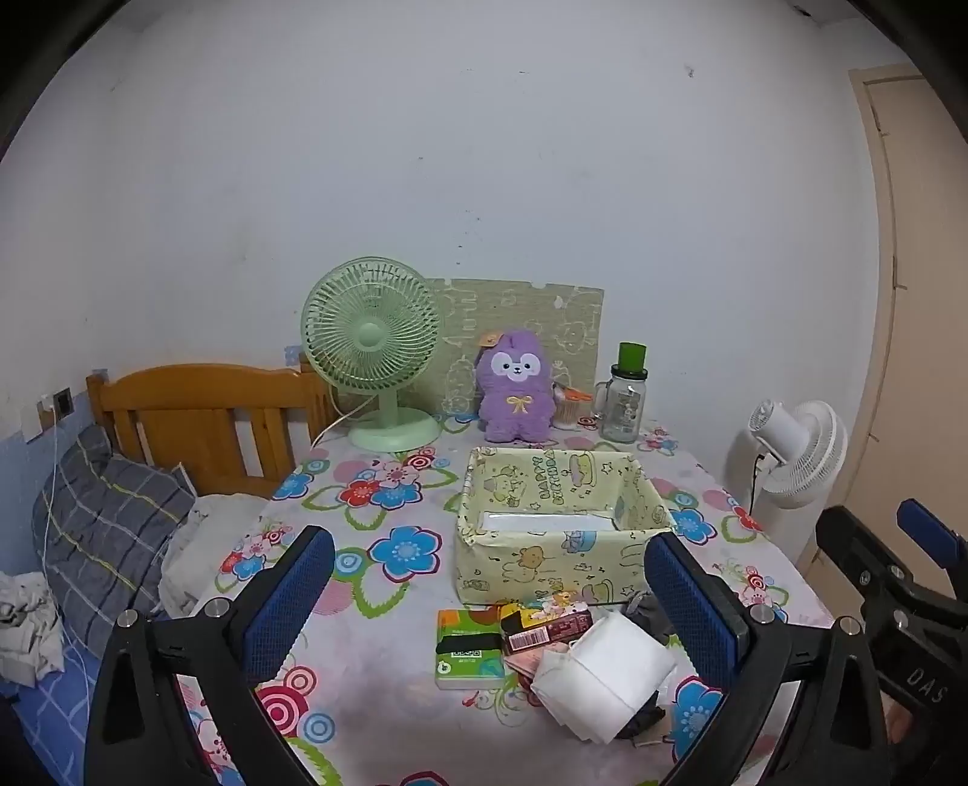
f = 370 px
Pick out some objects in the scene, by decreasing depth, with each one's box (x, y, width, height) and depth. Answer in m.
1. wooden headboard: [87, 360, 248, 138]; 0.728 m
2. purple plush toy: [476, 330, 79, 113]; 0.671 m
3. glass jar with green lid: [592, 342, 56, 101]; 0.668 m
4. green desk fan: [302, 257, 138, 195]; 0.497 m
5. green tissue pack: [435, 607, 70, 83]; 0.253 m
6. white tissue: [532, 613, 143, 131]; 0.193 m

